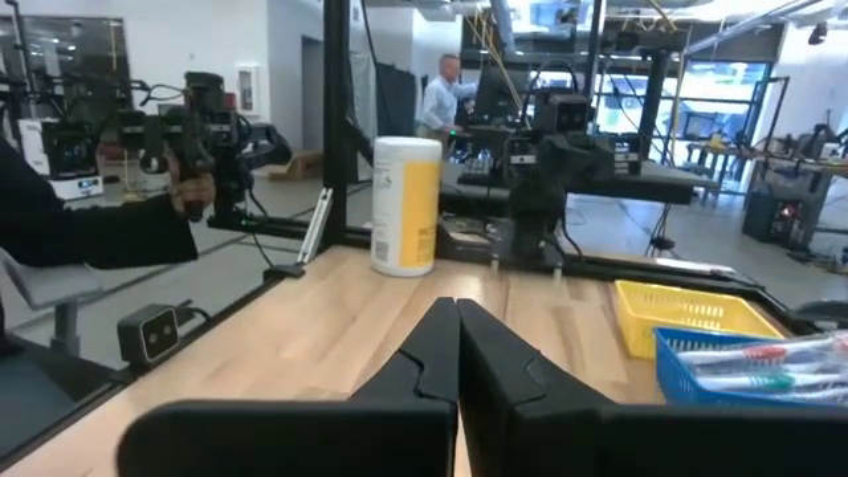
Locate the big white-and-yellow cylindrical container and estimate the distance from the camera (mm). x=404, y=204, 657mm
